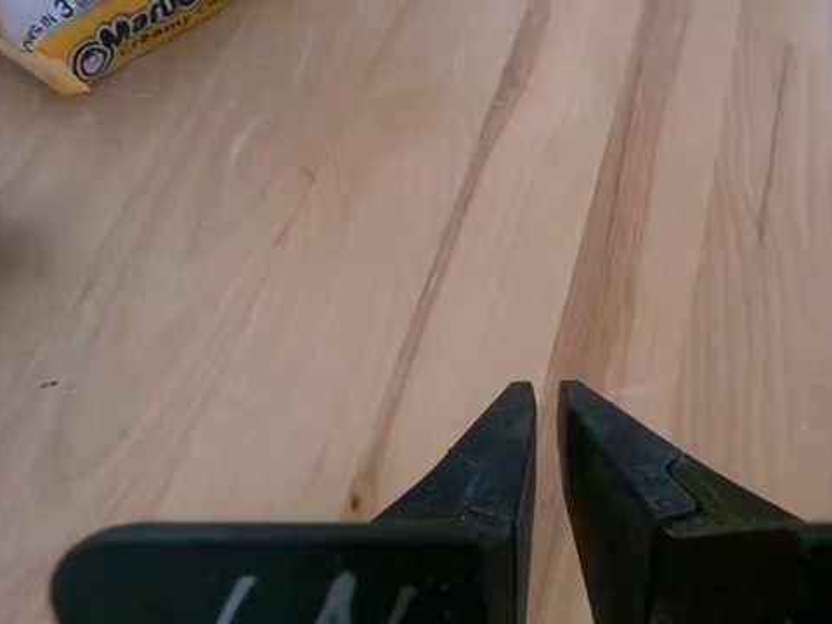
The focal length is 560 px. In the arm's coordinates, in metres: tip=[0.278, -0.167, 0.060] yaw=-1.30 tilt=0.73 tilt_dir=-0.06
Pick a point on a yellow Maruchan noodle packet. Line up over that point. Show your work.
Yellow Maruchan noodle packet: at (70, 40)
Spot straight below the gripper: (469, 450)
Offset right in the image ≈ -0.125 m
Offset up in the image ≈ 0.110 m
Image right, in the arm's axes = (cos(yaw), sin(yaw)) = (cos(-1.30), sin(-1.30)) = (0.267, -0.964)
Image up, in the arm's axes = (-sin(yaw), cos(yaw)) = (0.964, 0.267)
Move = offset right × image right + offset up × image up = -0.125 × (0.267, -0.964) + 0.110 × (0.964, 0.267) = (0.073, 0.150) m
Target = tip + move = (0.278, -0.167) + (0.073, 0.150) = (0.351, -0.017) m
Length of the move = √(0.073² + 0.150²) = 0.167 m
Lined up to begin with (within 0.02 m)? 0.167 ≥ 0.02, so no
